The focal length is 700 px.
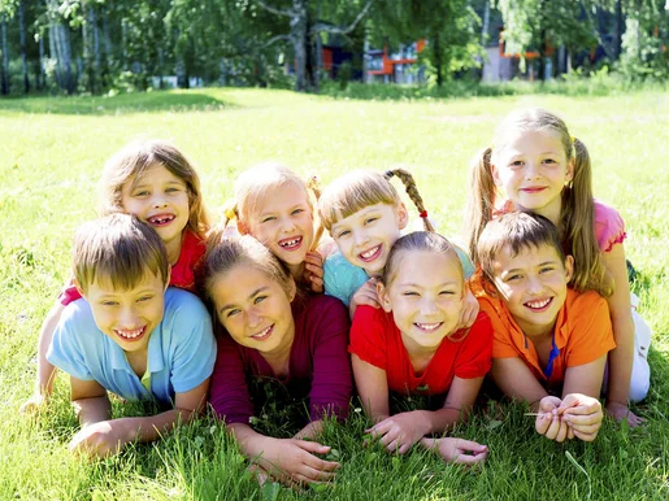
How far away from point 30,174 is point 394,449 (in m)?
5.98

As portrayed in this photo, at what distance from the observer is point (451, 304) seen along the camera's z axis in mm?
2616

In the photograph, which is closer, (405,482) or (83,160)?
(405,482)

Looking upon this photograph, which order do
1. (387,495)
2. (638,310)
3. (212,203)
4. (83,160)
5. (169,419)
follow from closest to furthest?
(387,495) → (169,419) → (638,310) → (212,203) → (83,160)

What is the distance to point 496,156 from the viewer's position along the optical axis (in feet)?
9.98

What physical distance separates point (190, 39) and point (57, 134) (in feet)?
52.0

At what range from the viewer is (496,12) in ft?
140

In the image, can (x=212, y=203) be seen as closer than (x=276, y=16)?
Yes

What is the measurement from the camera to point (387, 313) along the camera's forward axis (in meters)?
2.85

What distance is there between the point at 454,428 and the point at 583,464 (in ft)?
1.58

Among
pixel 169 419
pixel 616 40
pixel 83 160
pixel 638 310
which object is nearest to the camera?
pixel 169 419

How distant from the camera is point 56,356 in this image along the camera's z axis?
2.76 metres

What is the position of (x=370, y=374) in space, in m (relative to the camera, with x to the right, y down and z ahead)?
(0.15, 0.49, 2.79)

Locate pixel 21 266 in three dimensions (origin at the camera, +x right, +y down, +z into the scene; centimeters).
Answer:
(-194, 10, 435)

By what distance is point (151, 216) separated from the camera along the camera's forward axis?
3.03 meters

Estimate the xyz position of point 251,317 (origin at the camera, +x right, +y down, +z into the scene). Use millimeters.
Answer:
(-324, 261, 2726)

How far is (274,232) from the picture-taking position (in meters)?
3.08

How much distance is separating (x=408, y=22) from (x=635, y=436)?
69.0 ft

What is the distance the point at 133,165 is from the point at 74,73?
34.0m

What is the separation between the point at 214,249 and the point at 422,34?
2125 cm

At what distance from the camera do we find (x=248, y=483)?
7.47 feet

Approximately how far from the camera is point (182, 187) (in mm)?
3123

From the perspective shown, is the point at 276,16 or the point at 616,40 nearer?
the point at 276,16
